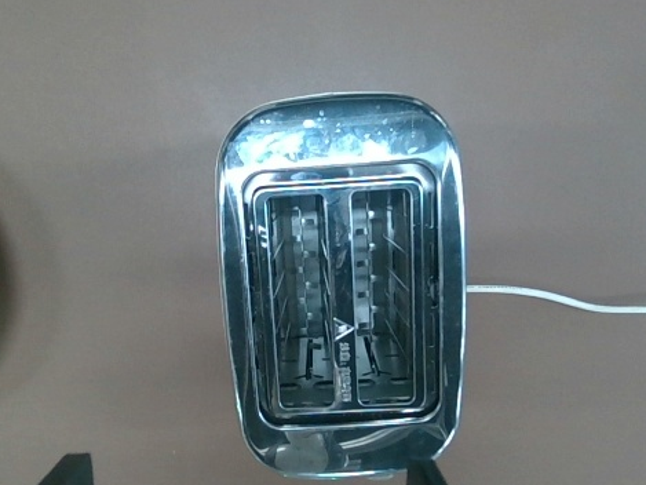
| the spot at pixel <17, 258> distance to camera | 20 in |
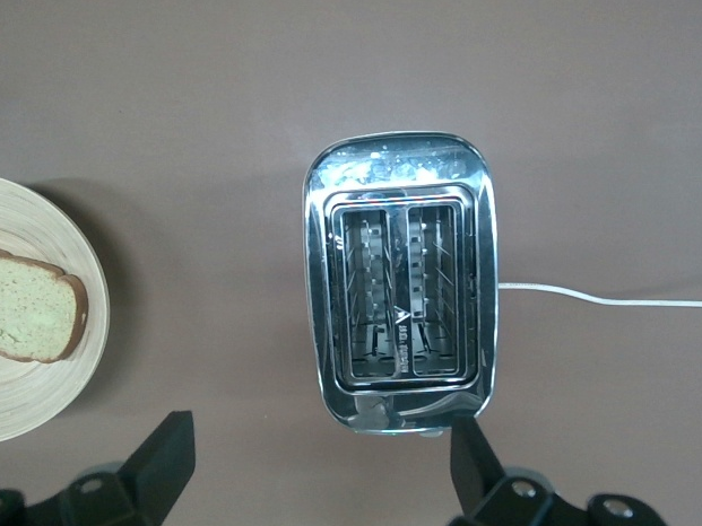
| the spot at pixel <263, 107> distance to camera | 20 in |
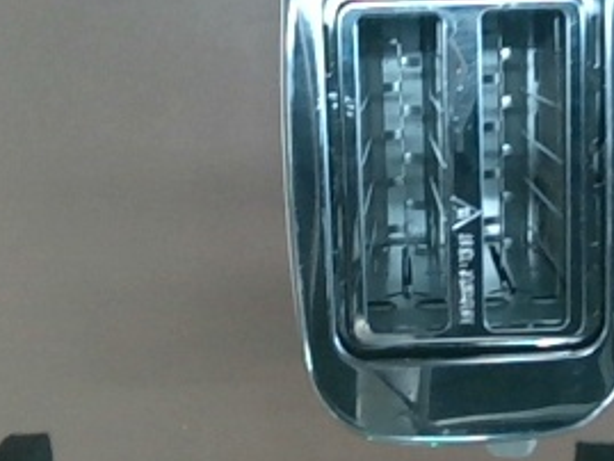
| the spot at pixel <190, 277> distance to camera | 23 in |
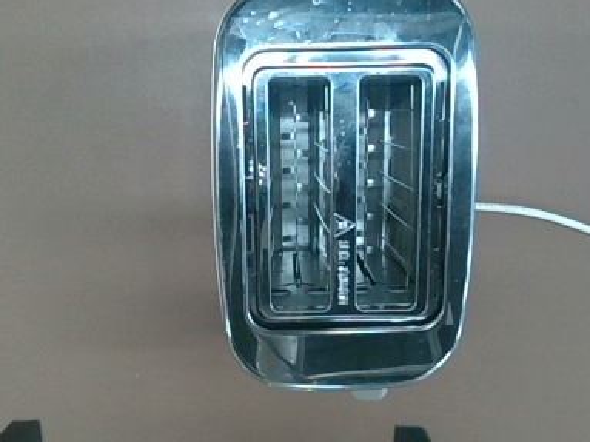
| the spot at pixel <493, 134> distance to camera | 21 in |
